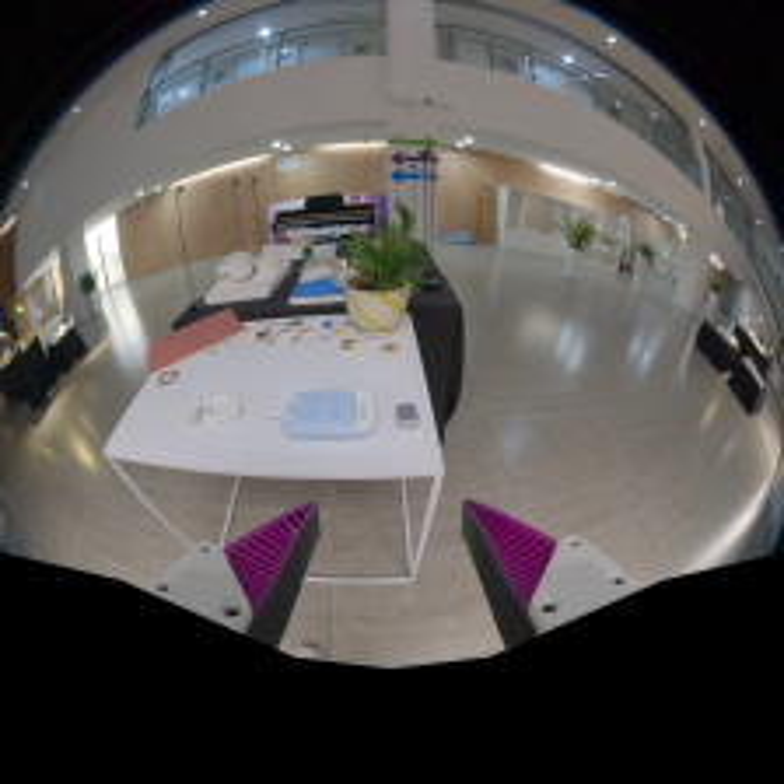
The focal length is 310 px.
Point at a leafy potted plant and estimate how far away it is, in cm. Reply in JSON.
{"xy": [386, 264], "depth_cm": 71.9}
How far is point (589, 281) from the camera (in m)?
4.276
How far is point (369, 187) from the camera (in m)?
4.656
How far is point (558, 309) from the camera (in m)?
3.134
